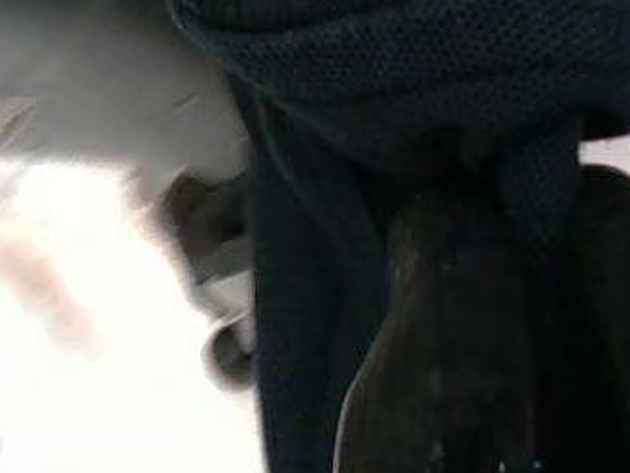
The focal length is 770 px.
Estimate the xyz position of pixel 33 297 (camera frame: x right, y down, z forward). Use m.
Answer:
(-0.261, 0.056, 0.768)

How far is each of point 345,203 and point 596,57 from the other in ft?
0.133

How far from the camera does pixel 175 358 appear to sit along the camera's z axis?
2.332 ft

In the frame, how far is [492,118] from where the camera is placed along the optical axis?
68mm

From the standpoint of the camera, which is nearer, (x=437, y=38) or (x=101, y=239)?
(x=437, y=38)

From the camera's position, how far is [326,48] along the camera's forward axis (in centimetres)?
6.7

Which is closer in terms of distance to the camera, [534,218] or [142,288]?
[534,218]

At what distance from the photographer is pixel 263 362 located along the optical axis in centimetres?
13.3

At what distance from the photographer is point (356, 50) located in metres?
0.067

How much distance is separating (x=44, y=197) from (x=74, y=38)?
629 mm

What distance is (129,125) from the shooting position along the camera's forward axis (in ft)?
0.781

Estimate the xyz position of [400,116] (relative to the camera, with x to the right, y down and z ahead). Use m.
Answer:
(0.008, -0.011, 0.070)

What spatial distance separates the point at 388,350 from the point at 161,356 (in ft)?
2.212

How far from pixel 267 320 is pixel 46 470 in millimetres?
654

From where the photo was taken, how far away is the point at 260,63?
0.069 m

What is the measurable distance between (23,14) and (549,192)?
6.18 inches

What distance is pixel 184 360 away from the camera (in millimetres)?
709

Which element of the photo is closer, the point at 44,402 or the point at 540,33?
the point at 540,33

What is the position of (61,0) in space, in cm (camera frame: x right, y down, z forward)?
(-6.1, -5.7, 19.1)

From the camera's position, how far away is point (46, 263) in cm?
77.4
